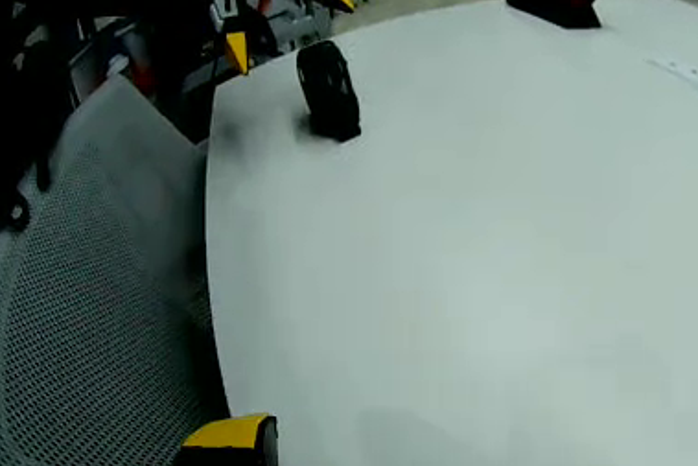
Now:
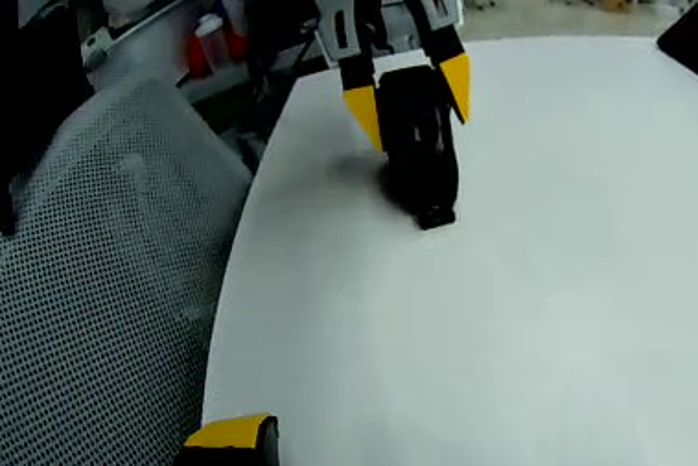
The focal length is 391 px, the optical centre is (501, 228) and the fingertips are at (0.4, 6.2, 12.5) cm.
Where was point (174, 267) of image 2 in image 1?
[160, 250]
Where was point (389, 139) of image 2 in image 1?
[310, 88]
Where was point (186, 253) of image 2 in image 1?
[168, 238]
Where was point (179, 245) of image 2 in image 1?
[161, 231]
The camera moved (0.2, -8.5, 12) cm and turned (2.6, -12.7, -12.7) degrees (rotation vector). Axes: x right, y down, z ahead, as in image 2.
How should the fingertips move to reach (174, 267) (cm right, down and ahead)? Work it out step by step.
In image 1: (160, 250)
Lens distortion: too large to triangulate
Depth by eye ≈ 20.2 cm
Right of the camera ≈ -23.0 cm
Down from the camera ≈ 2.7 cm
Offset = (right, down, depth) − fingertips = (-23.0, 2.7, 20.2) − (0.4, 6.2, 12.5) = (-23.4, -3.5, 7.7) cm
Between the fingers? no
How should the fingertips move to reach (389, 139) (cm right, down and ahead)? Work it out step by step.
In image 1: (310, 88)
Lens distortion: too large to triangulate
Depth by eye ≈ 24.8 cm
Right of the camera ≈ -7.4 cm
Down from the camera ≈ -6.0 cm
Offset = (right, down, depth) − fingertips = (-7.4, -6.0, 24.8) − (0.4, 6.2, 12.5) = (-7.8, -12.2, 12.3) cm
Between the fingers? no
